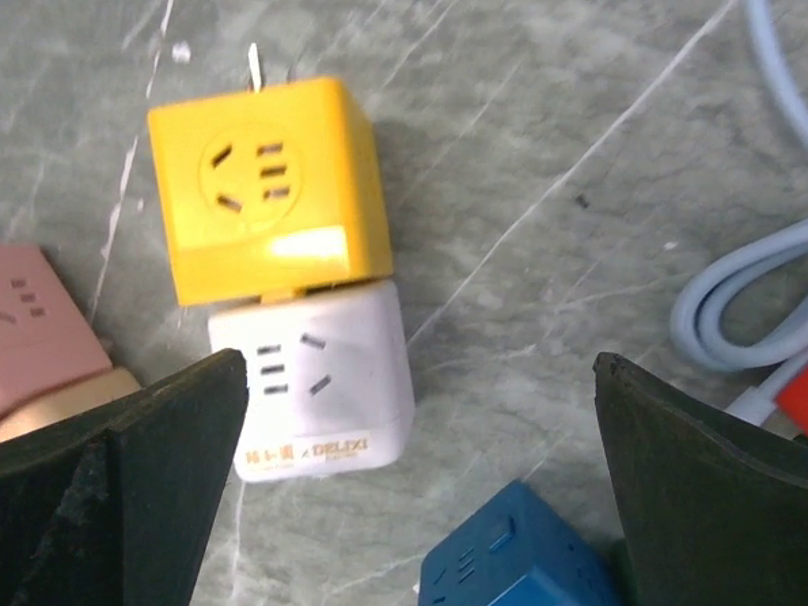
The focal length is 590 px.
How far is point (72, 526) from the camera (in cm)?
7.9
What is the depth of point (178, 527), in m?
0.110
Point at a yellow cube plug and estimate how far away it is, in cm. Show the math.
Position in the image: (262, 151)
Edge pixels: (254, 91), (287, 296)
Apparent size = sqrt((287 - 254)**2 + (296 - 91)**2) = 208 px
Actual size ~ 6.0 cm
Depth = focal length * actual size / apparent size = 590 * 6.0 / 208 = 17.0 cm
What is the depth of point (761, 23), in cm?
19.9
